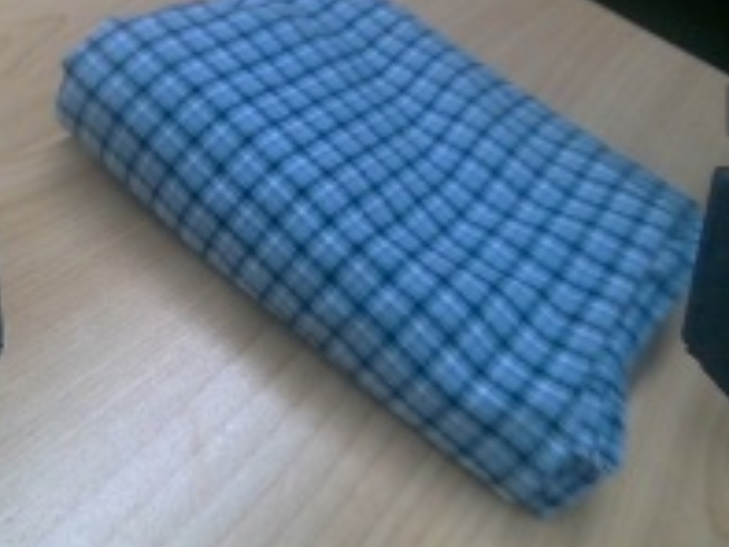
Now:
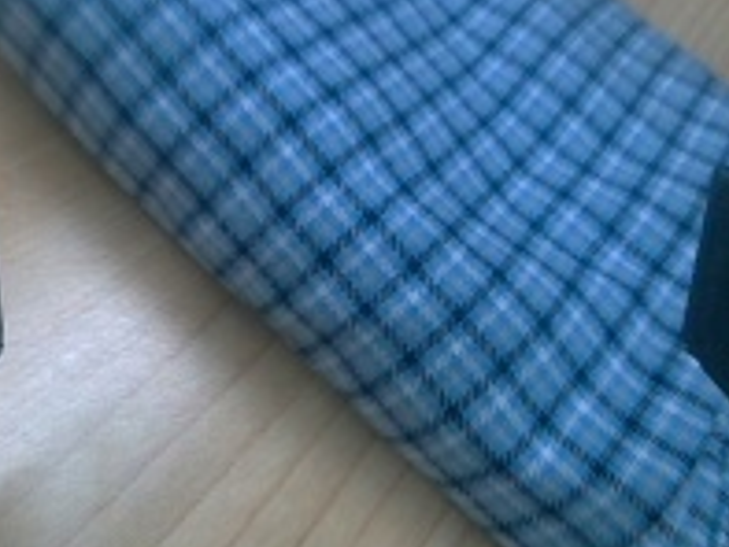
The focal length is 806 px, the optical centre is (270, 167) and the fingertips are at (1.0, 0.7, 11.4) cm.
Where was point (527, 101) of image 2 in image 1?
[465, 172]
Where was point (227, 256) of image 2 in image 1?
[267, 284]
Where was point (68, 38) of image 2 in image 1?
[156, 150]
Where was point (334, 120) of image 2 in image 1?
[331, 189]
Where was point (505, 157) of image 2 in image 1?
[450, 209]
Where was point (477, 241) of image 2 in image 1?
[430, 261]
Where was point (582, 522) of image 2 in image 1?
[510, 435]
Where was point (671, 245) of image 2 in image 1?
[566, 260]
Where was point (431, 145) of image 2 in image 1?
[397, 204]
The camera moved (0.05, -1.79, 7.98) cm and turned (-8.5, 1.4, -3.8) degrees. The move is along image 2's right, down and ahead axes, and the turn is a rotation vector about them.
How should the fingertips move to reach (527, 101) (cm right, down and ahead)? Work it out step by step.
Match in image 1: (465, 172)
Lens distortion: small
With the camera's turn undone = (465, 172) rotated by (8.5, -1.4, 3.8) degrees = (449, 64)
Disparity in x = 449 - 527 = -78 px
Pixels from centre = 449 - 270 = 179 px
Depth = (focal length * move right - pixels from centre * move ahead) / disparity = (806 * 0.05 - 179 * 7.98) / (-78) = (40.3 - 1428.42) / (-78) = -1388.12 / (-78) = 17.8 cm
Right of the camera = (x - centre x) * depth / focal length = (527 - 270) * 17.8 / 806 = 5.7 cm
Down from the camera = (y - centre y) * depth / focal length = (101 - 167) * 17.8 / 806 = -1.5 cm
Offset = (right, down, depth) - fingertips = (5.7, -1.5, 17.8) - (1.0, 0.7, 11.4) = (4.7, -2.2, 6.4) cm
Is that point where the fingertips would close? no
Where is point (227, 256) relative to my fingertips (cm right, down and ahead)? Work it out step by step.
Match in image 1: (267, 284)
Lens distortion: small
With the camera's turn undone = (267, 284) rotated by (8.5, -1.4, 3.8) degrees = (244, 163)
Disparity in y = 163 - 256 = -93 px
Pixels from centre = 163 - 167 = -4 px
Depth = (focal length * move down - pixels from centre * move ahead) / disparity = (806 * (-1.79) - (-4) * 7.98) / (-93) = (-1442.74 - (-31.92)) / (-93) = -1410.82 / (-93) = 15.2 cm
Right of the camera = (x - centre x) * depth / focal length = (227 - 270) * 15.2 / 806 = -0.8 cm
Down from the camera = (y - centre y) * depth / focal length = (256 - 167) * 15.2 / 806 = 1.7 cm
Offset = (right, down, depth) - fingertips = (-0.8, 1.7, 15.2) - (1.0, 0.7, 11.4) = (-1.8, 1.0, 3.8) cm
Is that point where the fingertips would close? no
